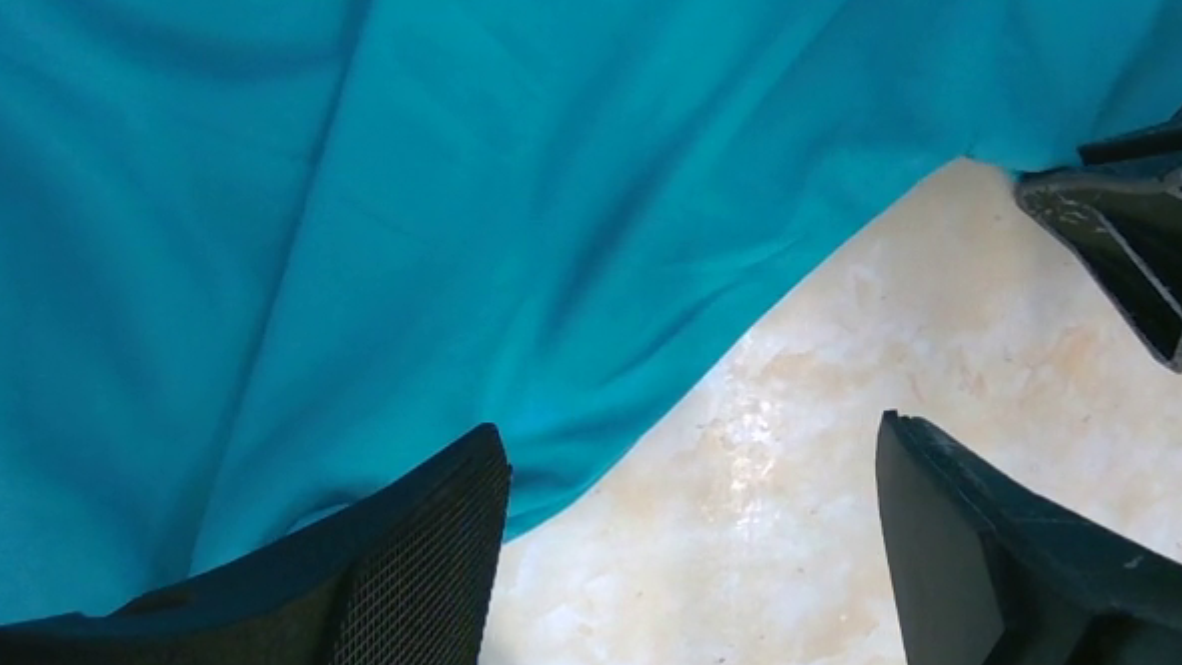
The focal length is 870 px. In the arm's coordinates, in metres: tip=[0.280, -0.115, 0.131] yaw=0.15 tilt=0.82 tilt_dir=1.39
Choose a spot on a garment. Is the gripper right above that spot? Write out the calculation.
Garment: at (359, 141)
Going straight down, the gripper lands at: (574, 355)
Gap right in the picture ≈ -0.058 m
Gap up in the picture ≈ 0.060 m
Picture right, in the arm's axes = (cos(yaw), sin(yaw)) = (cos(0.15), sin(0.15)) = (0.989, 0.149)
Picture up, in the arm's axes = (-sin(yaw), cos(yaw)) = (-0.149, 0.989)
Move = gap right * picture right + gap up * picture up = -0.058 * (0.989, 0.149) + 0.060 * (-0.149, 0.989) = (-0.066, 0.051) m
Goal = tip + move = (0.280, -0.115) + (-0.066, 0.051) = (0.214, -0.064) m
Distance to move = sqrt((-0.066)^2 + 0.051^2) = 0.083 m
Lined up (within 0.02 m)? 0.083 >= 0.02, so no
